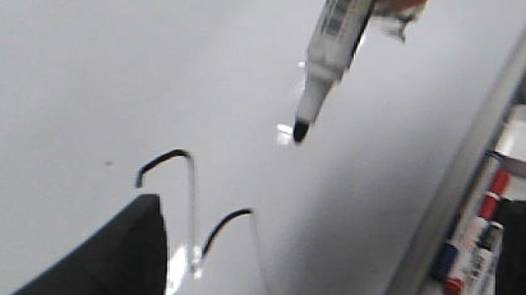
In the plane at right angles to the fingers, the tool must move to align with the marker at (338, 10) by 0.3cm to the right and 2.2cm up.
Looking down the gripper's axis, the fingertips are behind the marker at (338, 10) by 7.8cm.
